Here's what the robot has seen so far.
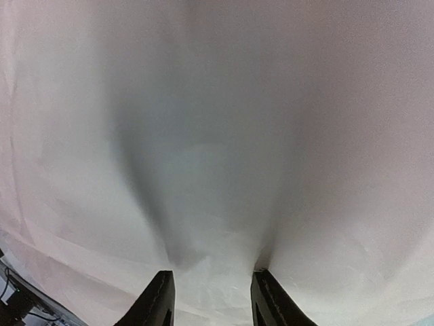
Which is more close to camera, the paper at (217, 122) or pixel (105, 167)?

the paper at (217, 122)

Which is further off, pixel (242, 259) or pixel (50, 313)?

pixel (50, 313)

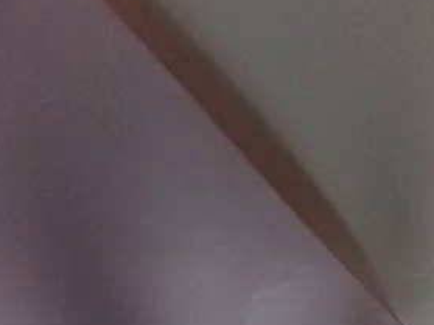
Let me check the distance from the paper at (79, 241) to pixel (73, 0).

1.2 in

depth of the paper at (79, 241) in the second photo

2.6 in

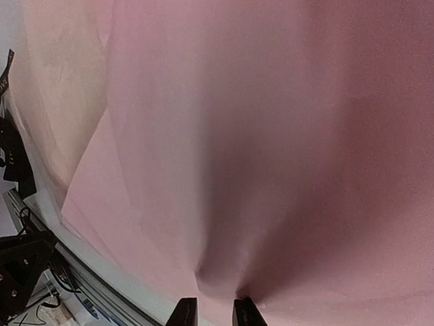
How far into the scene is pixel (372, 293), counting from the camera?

3.7 in

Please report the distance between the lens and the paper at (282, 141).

3.8 in

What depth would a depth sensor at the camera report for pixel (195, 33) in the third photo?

4.0 in

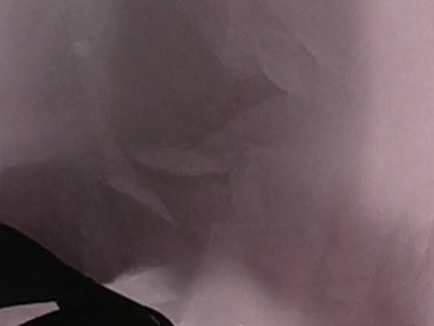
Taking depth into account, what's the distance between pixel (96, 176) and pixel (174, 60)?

1.2 in

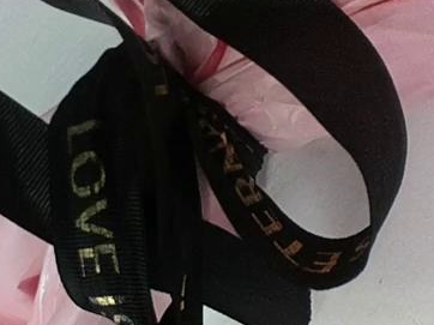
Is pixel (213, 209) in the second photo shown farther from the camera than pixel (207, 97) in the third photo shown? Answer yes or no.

no

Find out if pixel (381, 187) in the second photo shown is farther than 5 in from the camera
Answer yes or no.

no

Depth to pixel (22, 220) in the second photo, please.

2.6 in

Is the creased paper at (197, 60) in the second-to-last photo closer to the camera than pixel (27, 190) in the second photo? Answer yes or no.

no

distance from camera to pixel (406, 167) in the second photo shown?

2.4 in

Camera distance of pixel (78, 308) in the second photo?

2.8 in

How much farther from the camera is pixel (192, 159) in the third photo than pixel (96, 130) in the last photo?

1.8 in

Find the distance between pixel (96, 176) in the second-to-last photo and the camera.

4.6 in

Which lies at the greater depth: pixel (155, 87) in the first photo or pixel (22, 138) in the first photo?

pixel (22, 138) in the first photo

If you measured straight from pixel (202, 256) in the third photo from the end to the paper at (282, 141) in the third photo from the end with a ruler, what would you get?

3.5 in

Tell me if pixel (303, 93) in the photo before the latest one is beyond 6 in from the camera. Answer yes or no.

no

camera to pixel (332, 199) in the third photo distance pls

3.6 in

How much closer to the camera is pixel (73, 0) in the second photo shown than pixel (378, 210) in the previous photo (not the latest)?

2.3 in

